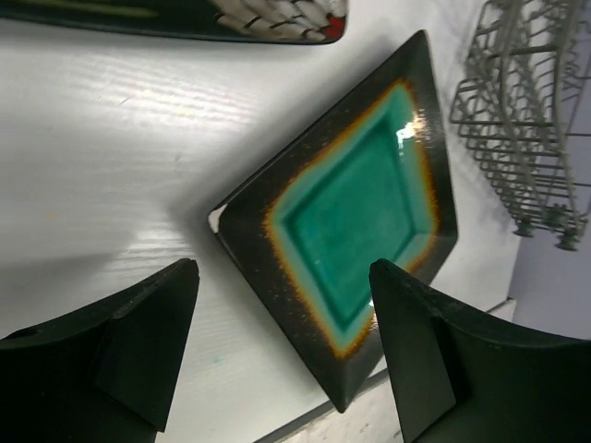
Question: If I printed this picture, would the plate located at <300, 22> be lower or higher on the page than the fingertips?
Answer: higher

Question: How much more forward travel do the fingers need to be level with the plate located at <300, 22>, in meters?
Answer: 0.108

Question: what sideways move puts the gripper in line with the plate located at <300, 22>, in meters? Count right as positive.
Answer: 0.007

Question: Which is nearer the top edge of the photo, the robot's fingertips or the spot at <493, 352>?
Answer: the robot's fingertips

